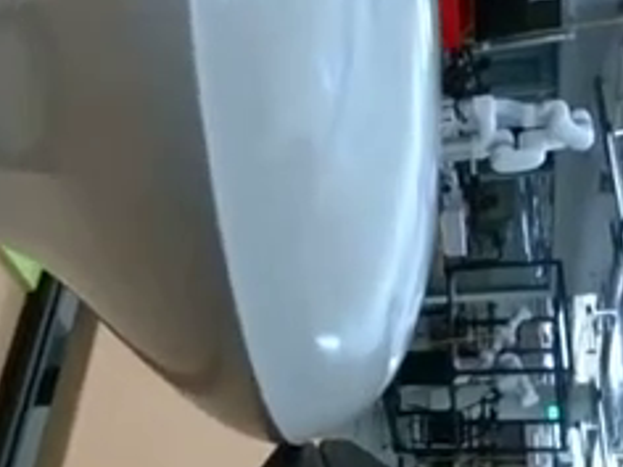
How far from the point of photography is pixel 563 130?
3.02m

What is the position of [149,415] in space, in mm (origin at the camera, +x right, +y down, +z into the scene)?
(-150, 167, 756)

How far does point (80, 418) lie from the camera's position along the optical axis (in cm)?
62.1

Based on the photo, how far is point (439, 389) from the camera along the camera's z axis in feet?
19.07

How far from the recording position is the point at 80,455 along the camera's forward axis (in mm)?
616

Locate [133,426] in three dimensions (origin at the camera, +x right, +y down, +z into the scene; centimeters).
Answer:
(-15.5, 16.7, 71.4)

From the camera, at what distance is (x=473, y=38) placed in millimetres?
4020

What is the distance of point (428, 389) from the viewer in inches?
230.06

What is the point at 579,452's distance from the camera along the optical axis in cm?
534.0

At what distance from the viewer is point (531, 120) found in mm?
3060

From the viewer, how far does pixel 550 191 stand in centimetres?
549.1

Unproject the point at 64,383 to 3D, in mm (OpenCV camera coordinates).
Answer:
(-190, 115, 627)
